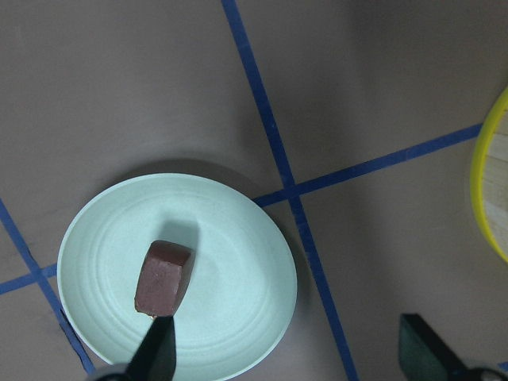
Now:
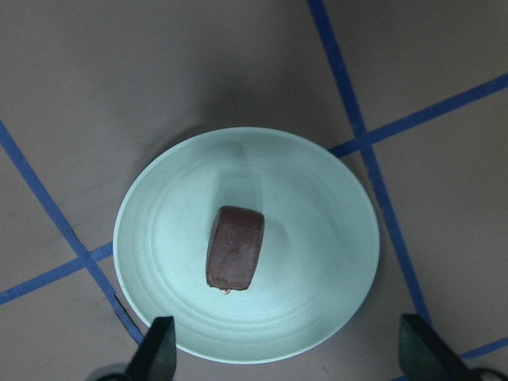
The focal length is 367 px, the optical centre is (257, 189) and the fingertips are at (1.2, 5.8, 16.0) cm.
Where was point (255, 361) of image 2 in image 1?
out of view
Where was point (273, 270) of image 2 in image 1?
[205, 301]
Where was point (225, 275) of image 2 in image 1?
[151, 302]
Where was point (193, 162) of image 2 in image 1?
[136, 198]
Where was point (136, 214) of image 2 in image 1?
[81, 240]
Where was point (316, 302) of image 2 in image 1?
[243, 334]
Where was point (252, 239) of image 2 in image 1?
[175, 273]
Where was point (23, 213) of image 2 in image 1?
out of view
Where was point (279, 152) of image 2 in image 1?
[213, 195]
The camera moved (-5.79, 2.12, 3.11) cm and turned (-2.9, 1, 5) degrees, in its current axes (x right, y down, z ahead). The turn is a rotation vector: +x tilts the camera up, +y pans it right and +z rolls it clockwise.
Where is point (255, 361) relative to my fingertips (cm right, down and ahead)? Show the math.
In image 1: out of view, so can't triangulate
Depth ≈ 30.7 cm
Right of the camera = (x − centre x) × depth ÷ focal length = (255 − 257) × 30.7 ÷ 367 = -0.2 cm
Down from the camera = (y − centre y) × depth ÷ focal length = (361 − 189) × 30.7 ÷ 367 = 14.4 cm
Offset = (right, down, depth) − fingertips = (-0.2, 14.4, 30.7) − (1.2, 5.8, 16.0) = (-1.4, 8.6, 14.7) cm
If I closed now, would that point be between the fingertips? no
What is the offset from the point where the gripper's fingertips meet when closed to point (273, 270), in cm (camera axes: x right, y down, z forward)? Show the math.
In image 1: (205, 301)
Lens distortion: small
With the camera's turn undone = (205, 301) rotated by (2.9, -1, -5) degrees = (208, 286)
Shift in x = 208 − 273 = -65 px
Pixels from centre = 208 − 257 = -49 px
Depth = (focal length × move right − pixels from centre × move ahead) ÷ shift = (367 × (-5.79) − (-49) × 3.11) ÷ (-65) = (-2124.93 − (-152.39)) ÷ (-65) = -1972.54 ÷ (-65) = 30.3 cm
Right of the camera = (x − centre x) × depth ÷ focal length = (273 − 257) × 30.3 ÷ 367 = 1.3 cm
Down from the camera = (y − centre y) × depth ÷ focal length = (270 − 189) × 30.3 ÷ 367 = 6.7 cm
Offset = (right, down, depth) − fingertips = (1.3, 6.7, 30.3) − (1.2, 5.8, 16.0) = (0.1, 0.9, 14.3) cm
If I closed now, would that point be between the fingertips? no
